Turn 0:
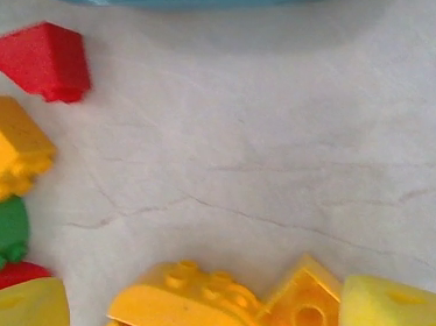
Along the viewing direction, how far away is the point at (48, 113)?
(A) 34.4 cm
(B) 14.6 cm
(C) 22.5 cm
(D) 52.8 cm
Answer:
C
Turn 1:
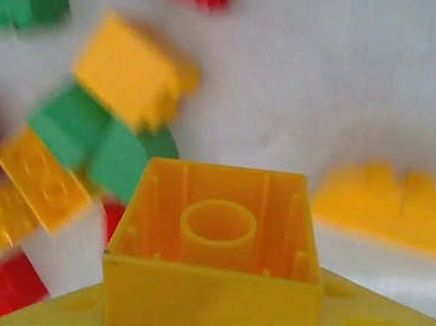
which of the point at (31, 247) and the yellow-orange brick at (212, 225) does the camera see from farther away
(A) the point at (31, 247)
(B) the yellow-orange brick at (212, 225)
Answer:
A
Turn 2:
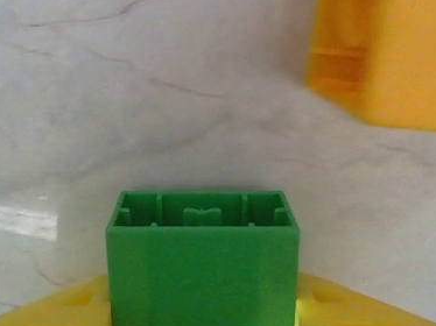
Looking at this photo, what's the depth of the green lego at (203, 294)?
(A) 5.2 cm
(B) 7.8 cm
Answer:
B
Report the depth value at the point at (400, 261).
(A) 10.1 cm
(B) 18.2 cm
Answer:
A
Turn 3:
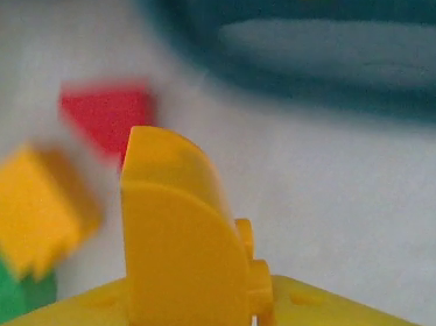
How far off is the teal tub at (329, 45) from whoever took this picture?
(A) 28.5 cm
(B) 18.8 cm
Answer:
B
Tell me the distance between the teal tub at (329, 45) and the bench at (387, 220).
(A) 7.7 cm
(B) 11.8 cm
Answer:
A
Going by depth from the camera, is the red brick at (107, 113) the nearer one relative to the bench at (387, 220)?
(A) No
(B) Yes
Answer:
B
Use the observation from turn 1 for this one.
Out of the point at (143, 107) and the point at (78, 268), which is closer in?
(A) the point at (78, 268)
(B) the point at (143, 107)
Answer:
B
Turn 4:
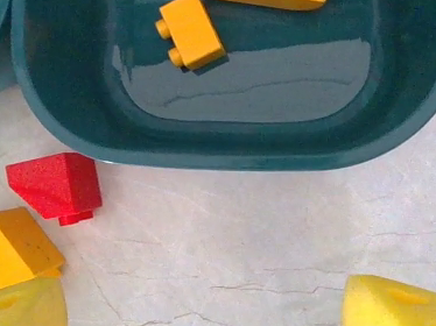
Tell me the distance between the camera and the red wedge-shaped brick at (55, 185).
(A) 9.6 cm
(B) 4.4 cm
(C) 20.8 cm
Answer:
C
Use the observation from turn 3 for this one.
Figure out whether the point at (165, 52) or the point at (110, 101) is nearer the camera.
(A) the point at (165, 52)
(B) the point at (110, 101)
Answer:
B
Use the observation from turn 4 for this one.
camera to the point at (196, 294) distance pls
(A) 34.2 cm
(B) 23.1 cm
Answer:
B
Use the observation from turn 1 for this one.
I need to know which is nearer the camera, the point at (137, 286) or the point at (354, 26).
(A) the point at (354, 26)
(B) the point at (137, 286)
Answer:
B
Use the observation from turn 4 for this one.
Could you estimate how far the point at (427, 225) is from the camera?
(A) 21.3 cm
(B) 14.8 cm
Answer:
A
